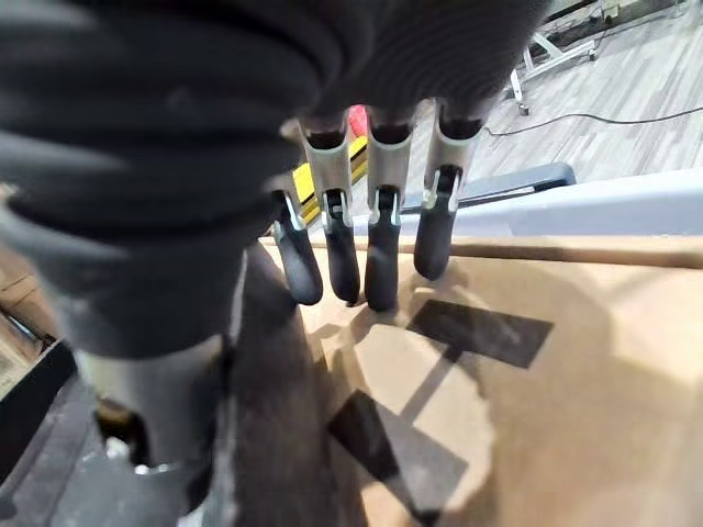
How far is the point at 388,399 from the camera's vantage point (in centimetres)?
9.9

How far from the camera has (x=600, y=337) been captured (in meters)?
0.082

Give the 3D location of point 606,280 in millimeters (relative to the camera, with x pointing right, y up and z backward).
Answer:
(73, 0, -93)

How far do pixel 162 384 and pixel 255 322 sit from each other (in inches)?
1.35

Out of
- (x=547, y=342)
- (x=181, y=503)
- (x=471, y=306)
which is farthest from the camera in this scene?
(x=471, y=306)

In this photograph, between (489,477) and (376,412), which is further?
(376,412)

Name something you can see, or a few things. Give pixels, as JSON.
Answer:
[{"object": "cardboard", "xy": [549, 362]}]

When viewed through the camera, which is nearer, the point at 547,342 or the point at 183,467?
the point at 183,467

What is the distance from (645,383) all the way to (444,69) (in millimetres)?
75

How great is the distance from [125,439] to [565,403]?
0.088m

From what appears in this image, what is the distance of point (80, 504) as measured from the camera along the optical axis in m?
0.098

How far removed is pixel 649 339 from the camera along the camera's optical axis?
76 mm

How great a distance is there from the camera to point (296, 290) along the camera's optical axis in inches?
4.99

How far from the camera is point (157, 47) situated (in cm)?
3.7

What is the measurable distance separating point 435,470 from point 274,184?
95 mm

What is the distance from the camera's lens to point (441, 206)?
0.119 meters

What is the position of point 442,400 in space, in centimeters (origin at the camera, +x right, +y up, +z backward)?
(2.8, -3.1, -9.0)

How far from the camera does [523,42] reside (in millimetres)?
70
